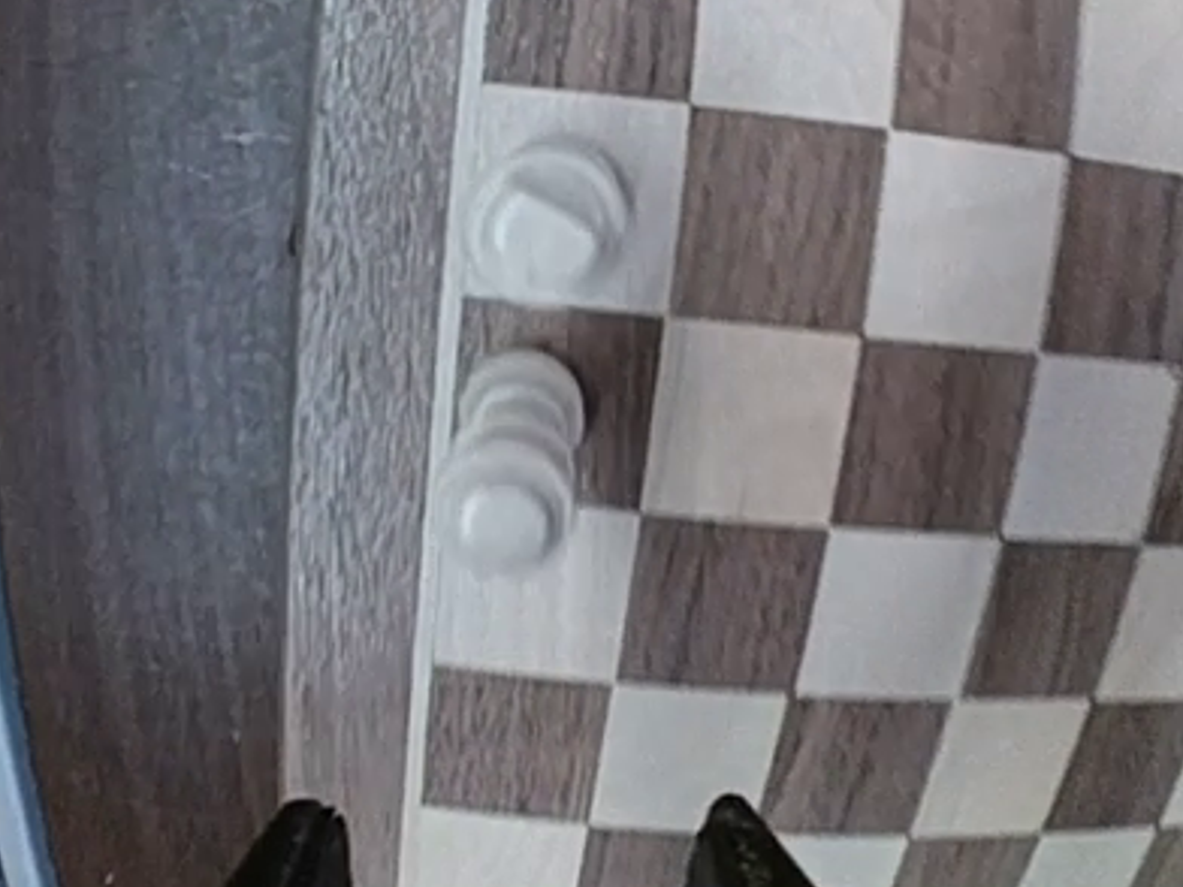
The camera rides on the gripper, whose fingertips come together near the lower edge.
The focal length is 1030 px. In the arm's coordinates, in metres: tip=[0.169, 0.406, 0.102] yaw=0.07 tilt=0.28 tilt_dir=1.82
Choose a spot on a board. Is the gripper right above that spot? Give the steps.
Board: at (970, 34)
Where the gripper would land: (534, 590)
Offset right in the image ≈ 0.065 m
Offset up in the image ≈ 0.085 m
Image right, in the arm's axes = (cos(yaw), sin(yaw)) = (cos(0.07), sin(0.07)) = (0.998, 0.070)
Image up, in the arm's axes = (-sin(yaw), cos(yaw)) = (-0.070, 0.998)
Move = offset right × image right + offset up × image up = 0.065 × (0.998, 0.070) + 0.085 × (-0.070, 0.998) = (0.059, 0.089) m
New position = tip + move = (0.169, 0.406) + (0.059, 0.089) = (0.228, 0.495) m
Distance to move = √(0.059² + 0.089²) = 0.107 m
Lined up (within 0.02 m)? 0.107 ≥ 0.02, so no
